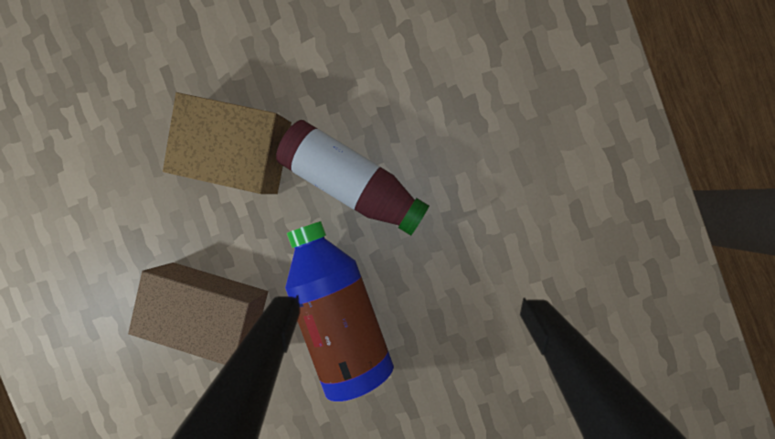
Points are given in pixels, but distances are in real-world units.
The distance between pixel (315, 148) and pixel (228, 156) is 7 cm.
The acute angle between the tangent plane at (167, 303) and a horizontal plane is 0°.
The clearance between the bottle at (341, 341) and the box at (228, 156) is 4 cm.
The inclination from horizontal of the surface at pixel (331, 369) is 17°.
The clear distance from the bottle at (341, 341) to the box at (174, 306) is 3 cm.
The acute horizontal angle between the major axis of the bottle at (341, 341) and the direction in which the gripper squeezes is 69°.
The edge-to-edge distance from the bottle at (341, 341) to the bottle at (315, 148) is 2 cm.
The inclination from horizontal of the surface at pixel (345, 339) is 18°.
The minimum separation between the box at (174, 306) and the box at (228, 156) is 9 cm.
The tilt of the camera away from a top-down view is 6°.
